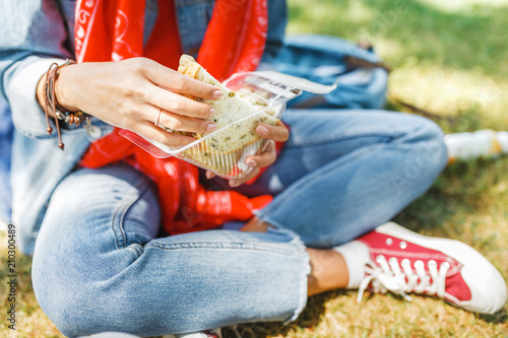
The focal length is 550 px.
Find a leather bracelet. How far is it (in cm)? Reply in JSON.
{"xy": [56, 105], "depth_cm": 61.2}
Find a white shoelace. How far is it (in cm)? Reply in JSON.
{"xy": [403, 277], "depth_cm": 72.9}
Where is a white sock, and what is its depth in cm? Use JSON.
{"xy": [355, 261], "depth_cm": 73.6}
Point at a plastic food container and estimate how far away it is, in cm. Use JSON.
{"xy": [256, 95], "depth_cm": 60.9}
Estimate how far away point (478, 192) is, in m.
0.909
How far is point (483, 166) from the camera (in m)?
0.961
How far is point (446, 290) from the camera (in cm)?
72.6
